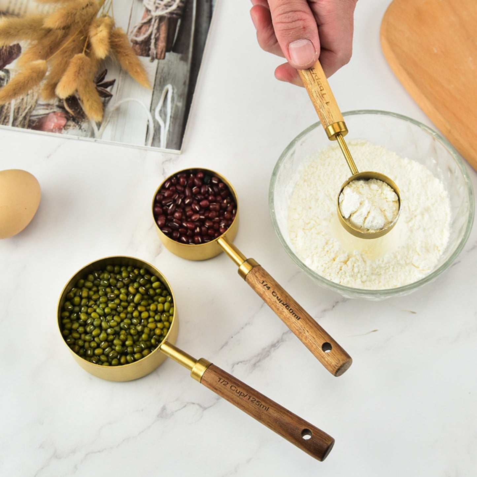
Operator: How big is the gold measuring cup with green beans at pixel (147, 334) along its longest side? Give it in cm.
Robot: 18cm
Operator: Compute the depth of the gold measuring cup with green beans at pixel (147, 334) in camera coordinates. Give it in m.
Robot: 0.46m
